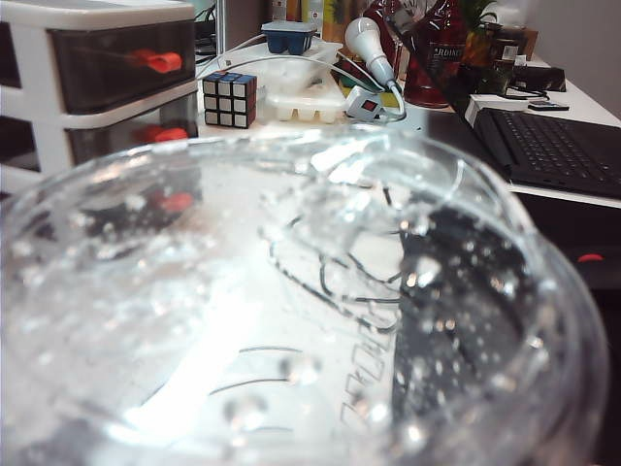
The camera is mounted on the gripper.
Q1. Please give distance of the spot at pixel (532, 157) from the spot at pixel (58, 105).
A: 19.3 inches B: 11.5 inches
A1. A: 19.3 inches

Q2. From where the camera stands, is the spot at pixel (58, 105) or the spot at pixel (313, 39) closer?
A: the spot at pixel (313, 39) B: the spot at pixel (58, 105)
A2. B: the spot at pixel (58, 105)

Q3. For this image, determine the depth of the spot at pixel (557, 39).
A: 59.0 inches B: 94.1 inches
A3. A: 59.0 inches

